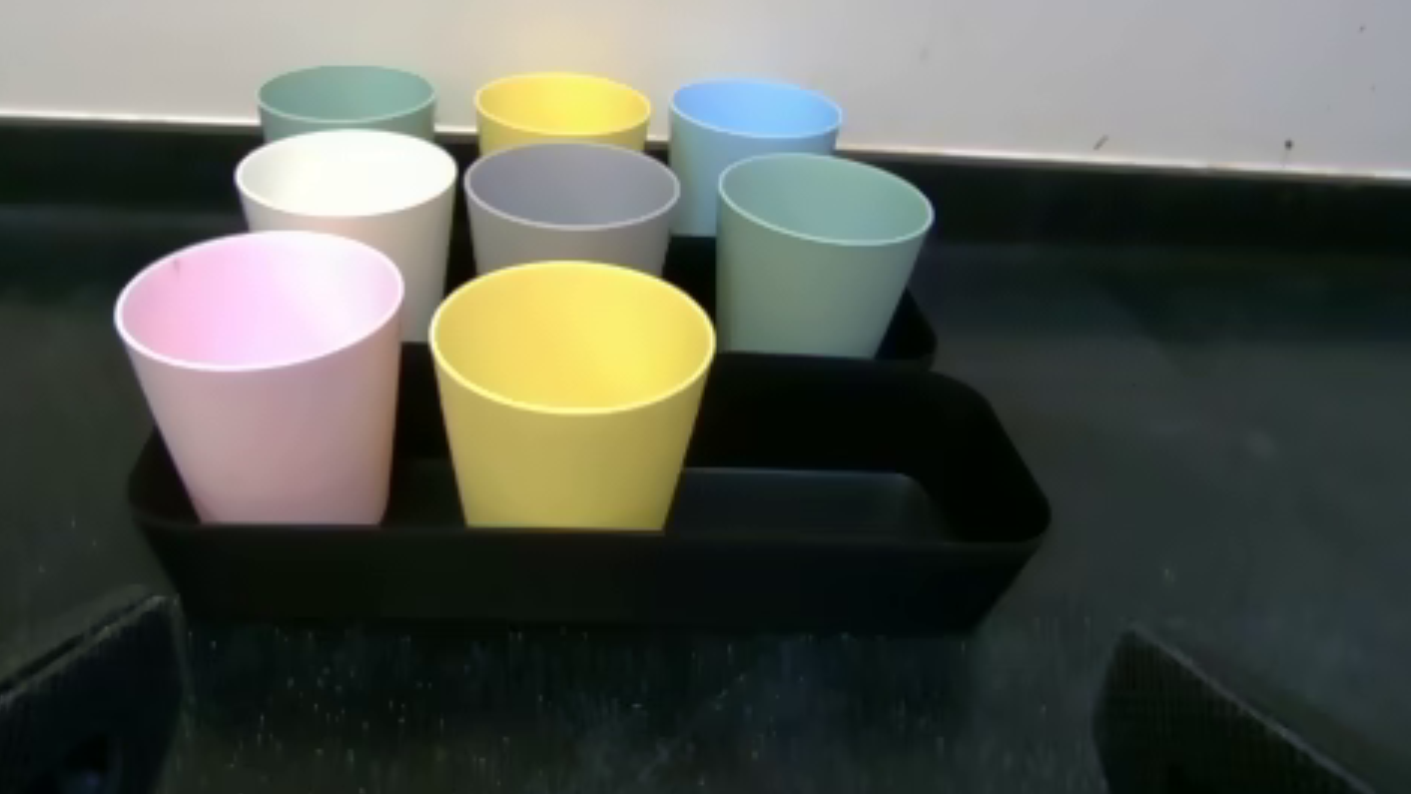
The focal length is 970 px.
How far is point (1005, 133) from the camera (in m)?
0.482
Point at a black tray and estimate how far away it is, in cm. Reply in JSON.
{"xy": [852, 465], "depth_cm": 34.0}
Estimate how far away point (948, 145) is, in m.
0.484
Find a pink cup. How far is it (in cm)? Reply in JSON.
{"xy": [259, 319], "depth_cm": 28.3}
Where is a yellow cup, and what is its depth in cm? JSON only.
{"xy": [570, 346], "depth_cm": 29.2}
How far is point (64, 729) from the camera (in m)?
0.079
